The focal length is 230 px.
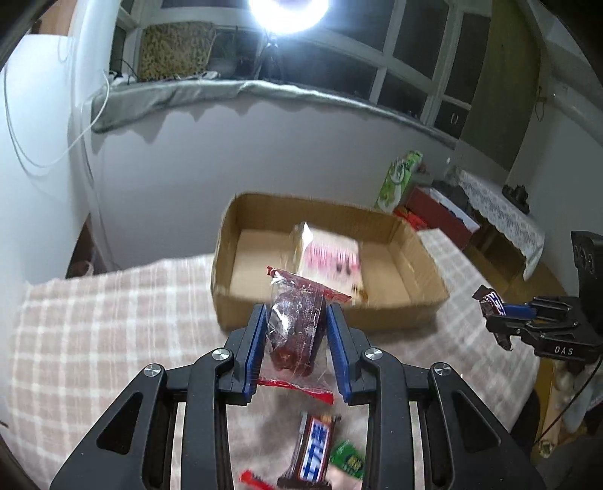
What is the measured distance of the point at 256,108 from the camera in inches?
20.84

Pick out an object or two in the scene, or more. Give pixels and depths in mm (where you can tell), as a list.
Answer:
- open cardboard box (407, 313): 217 mm
- checked tablecloth (94, 339)
- dark red snack (296, 328): 112 mm

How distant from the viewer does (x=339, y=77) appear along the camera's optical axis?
3.931ft

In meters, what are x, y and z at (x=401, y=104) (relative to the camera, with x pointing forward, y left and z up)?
(1.499, -0.865, 1.207)

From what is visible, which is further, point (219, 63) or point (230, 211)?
point (219, 63)

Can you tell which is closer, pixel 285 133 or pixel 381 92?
pixel 285 133

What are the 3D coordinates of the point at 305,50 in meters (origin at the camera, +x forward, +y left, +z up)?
(0.997, -0.047, 1.186)

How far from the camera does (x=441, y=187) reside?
956 mm

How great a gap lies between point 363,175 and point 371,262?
624 mm

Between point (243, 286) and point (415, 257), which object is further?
point (415, 257)

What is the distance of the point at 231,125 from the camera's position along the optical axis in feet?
1.756

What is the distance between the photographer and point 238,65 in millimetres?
845

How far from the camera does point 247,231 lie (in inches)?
12.88

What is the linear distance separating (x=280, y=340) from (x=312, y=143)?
2.236ft

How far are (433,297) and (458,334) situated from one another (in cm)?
9.1

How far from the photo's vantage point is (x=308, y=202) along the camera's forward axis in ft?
1.037

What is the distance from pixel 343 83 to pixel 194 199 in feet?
4.252

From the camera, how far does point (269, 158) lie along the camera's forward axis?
65.0 centimetres
